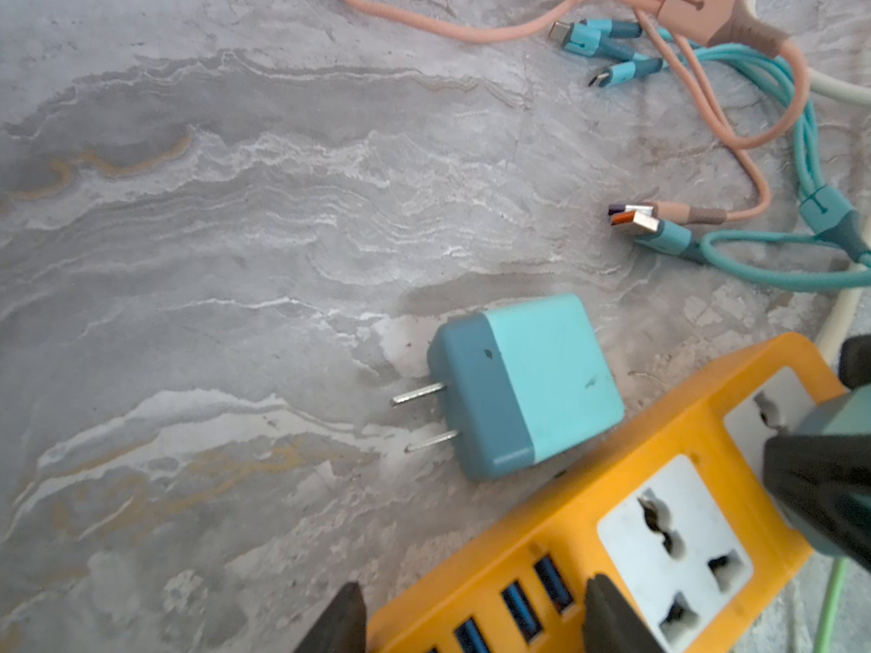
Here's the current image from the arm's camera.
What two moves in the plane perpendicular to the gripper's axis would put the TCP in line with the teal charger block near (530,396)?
right: 1.4 centimetres; up: 3.0 centimetres
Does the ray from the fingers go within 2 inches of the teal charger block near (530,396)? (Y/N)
Y
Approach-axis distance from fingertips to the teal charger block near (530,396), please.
3.0 centimetres
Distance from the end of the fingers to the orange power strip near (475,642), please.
1.0 centimetres
